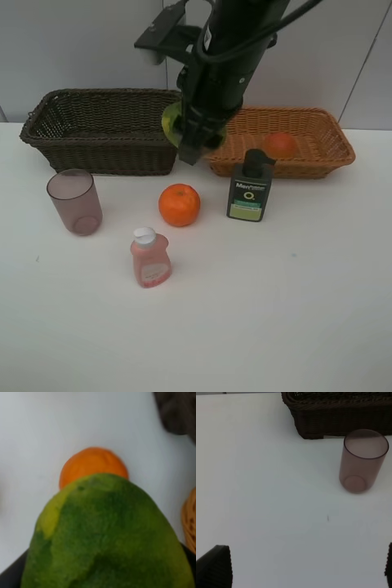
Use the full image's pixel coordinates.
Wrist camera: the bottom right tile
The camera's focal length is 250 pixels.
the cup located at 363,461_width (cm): 6.6
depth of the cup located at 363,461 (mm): 375
